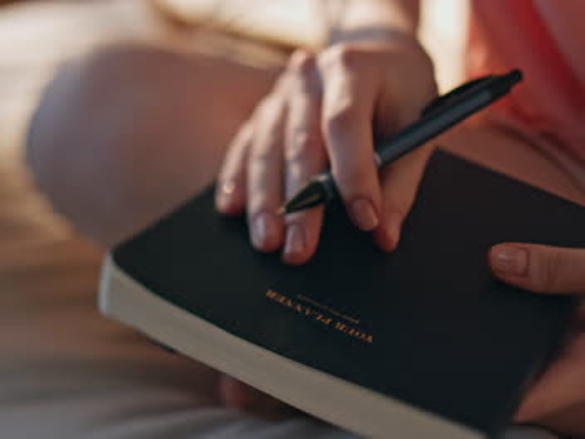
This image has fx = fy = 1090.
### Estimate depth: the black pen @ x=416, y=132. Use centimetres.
51.5 cm

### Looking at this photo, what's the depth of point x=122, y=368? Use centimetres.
57.0 cm

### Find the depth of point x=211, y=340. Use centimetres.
46.1 cm

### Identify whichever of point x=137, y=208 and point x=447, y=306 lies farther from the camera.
point x=137, y=208

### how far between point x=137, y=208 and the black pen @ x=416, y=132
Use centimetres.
17.4 cm

